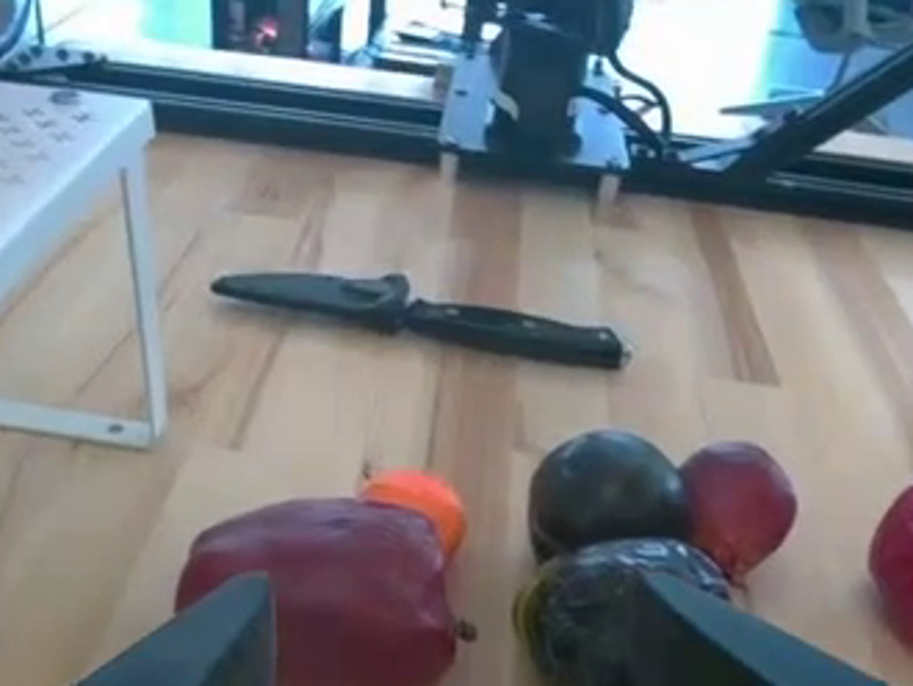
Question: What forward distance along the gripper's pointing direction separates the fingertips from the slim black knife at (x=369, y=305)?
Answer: approx. 34.3 cm

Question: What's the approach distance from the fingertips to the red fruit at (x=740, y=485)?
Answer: approx. 19.8 cm

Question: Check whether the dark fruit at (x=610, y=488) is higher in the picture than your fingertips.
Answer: yes

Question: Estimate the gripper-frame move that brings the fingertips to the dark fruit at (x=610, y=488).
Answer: 6.4 cm to the right, 5.6 cm down, 18.1 cm forward

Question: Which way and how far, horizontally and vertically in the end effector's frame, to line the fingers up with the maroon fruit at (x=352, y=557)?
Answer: 2.0 cm to the left, 5.9 cm down

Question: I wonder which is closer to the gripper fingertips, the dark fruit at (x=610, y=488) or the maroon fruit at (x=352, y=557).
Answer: the maroon fruit

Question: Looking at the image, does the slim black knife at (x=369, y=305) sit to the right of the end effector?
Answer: no

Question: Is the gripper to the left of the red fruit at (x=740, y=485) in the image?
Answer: yes

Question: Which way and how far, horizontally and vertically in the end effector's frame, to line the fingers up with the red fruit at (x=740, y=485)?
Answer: 11.4 cm to the right, 6.2 cm down

